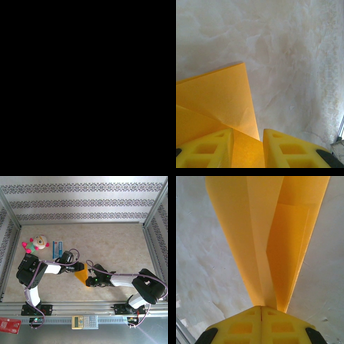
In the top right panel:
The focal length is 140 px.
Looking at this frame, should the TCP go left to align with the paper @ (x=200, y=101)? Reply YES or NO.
YES.
